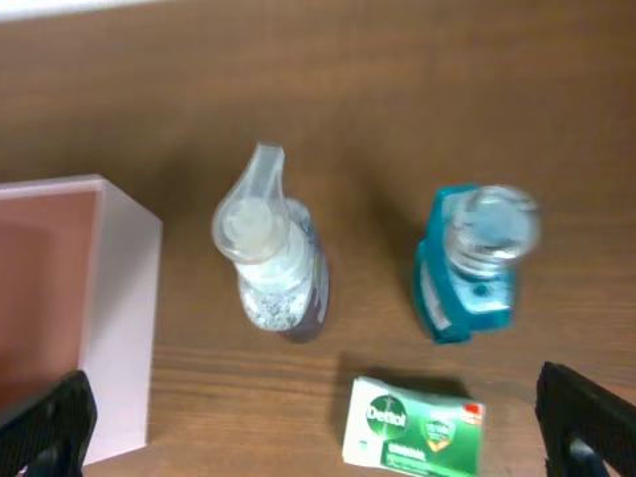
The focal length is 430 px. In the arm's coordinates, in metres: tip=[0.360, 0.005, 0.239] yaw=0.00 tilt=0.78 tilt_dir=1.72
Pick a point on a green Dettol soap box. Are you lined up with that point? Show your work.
Green Dettol soap box: at (414, 431)
Spot straight below the gripper: (347, 390)
Error right in the image ≈ 0.044 m
Error up in the image ≈ -0.025 m
Image right, in the arm's axes = (cos(yaw), sin(yaw)) = (cos(0.00), sin(0.00)) = (1.000, 0.000)
Image up, in the arm's axes = (-sin(yaw), cos(yaw)) = (0.000, 1.000)
Move = error right × image right + error up × image up = 0.044 × (1.000, 0.000) + (-0.025) × (0.000, 1.000) = (0.044, -0.025) m
Target = tip + move = (0.360, 0.005) + (0.044, -0.025) = (0.404, -0.020) m
Length of the move = √(0.044² + (-0.025)²) = 0.051 m
Lined up (within 0.02 m)? 0.051 ≥ 0.02, so no
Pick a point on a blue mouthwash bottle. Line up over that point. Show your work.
Blue mouthwash bottle: at (481, 236)
Spot straight below the gripper: (347, 390)
Error right in the image ≈ 0.062 m
Error up in the image ≈ 0.058 m
Image right, in the arm's axes = (cos(yaw), sin(yaw)) = (cos(0.00), sin(0.00)) = (1.000, 0.000)
Image up, in the arm's axes = (-sin(yaw), cos(yaw)) = (0.000, 1.000)
Move = error right × image right + error up × image up = 0.062 × (1.000, 0.000) + 0.058 × (0.000, 1.000) = (0.062, 0.058) m
Target = tip + move = (0.360, 0.005) + (0.062, 0.058) = (0.422, 0.063) m
Length of the move = √(0.062² + 0.058²) = 0.085 m
Lined up before moving (within 0.02 m)? 0.085 ≥ 0.02, so no
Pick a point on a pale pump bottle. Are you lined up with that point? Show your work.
Pale pump bottle: at (264, 232)
Spot straight below the gripper: (347, 390)
Error right in the image ≈ -0.028 m
Error up in the image ≈ 0.067 m
Image right, in the arm's axes = (cos(yaw), sin(yaw)) = (cos(0.00), sin(0.00)) = (1.000, 0.000)
Image up, in the arm's axes = (-sin(yaw), cos(yaw)) = (0.000, 1.000)
Move = error right × image right + error up × image up = -0.028 × (1.000, 0.000) + 0.067 × (0.000, 1.000) = (-0.028, 0.067) m
Target = tip + move = (0.360, 0.005) + (-0.028, 0.067) = (0.332, 0.072) m
Length of the move = √((-0.028)² + 0.067²) = 0.073 m
Lined up (within 0.02 m)? 0.073 ≥ 0.02, so no
